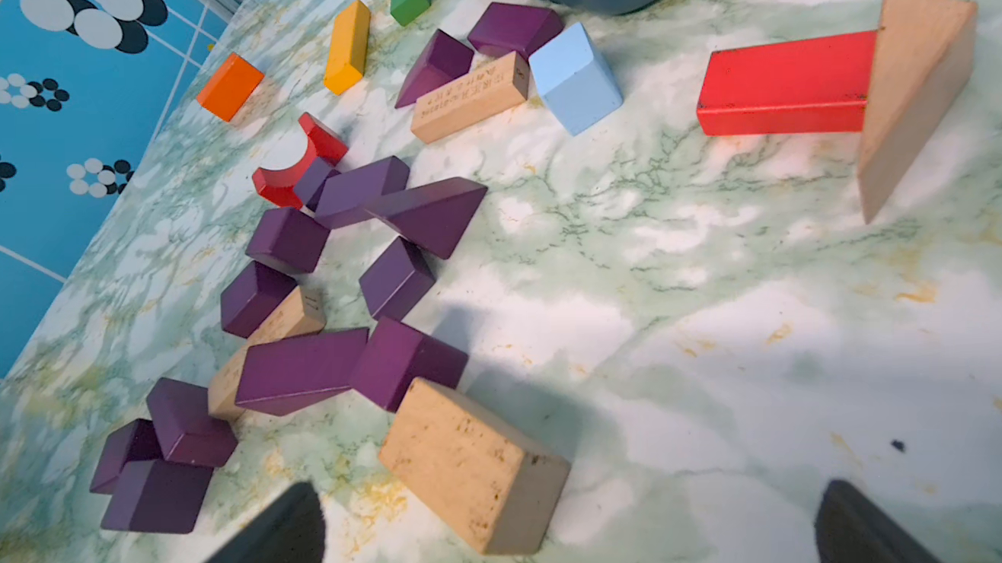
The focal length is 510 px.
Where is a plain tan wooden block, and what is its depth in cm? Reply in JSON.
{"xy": [489, 478], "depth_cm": 15.3}
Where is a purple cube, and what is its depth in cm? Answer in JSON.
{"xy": [402, 357], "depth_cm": 19.6}
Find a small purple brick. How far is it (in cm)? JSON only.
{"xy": [158, 494], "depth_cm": 24.7}
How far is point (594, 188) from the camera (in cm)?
22.4
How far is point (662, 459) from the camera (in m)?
0.16
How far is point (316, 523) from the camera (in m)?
0.09
